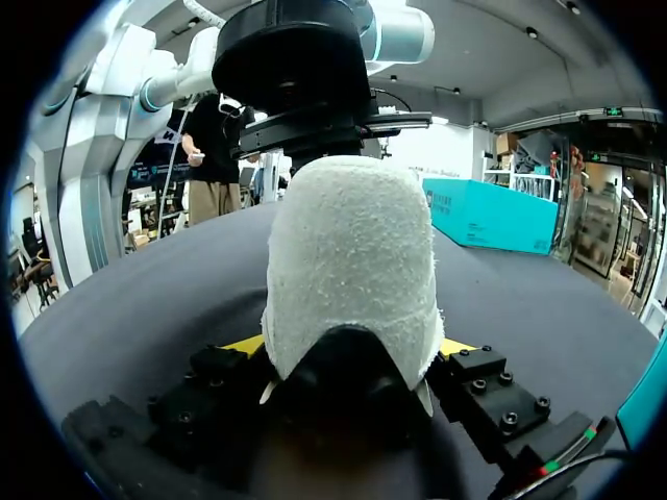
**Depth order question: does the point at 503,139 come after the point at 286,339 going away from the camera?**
yes

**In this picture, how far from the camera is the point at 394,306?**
2.7 inches

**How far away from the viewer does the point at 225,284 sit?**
8.5 inches

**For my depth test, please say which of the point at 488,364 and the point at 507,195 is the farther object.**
the point at 507,195

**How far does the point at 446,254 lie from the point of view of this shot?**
14.0 inches

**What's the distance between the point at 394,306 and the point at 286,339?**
1.5 inches

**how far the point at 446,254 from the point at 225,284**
13.4 inches

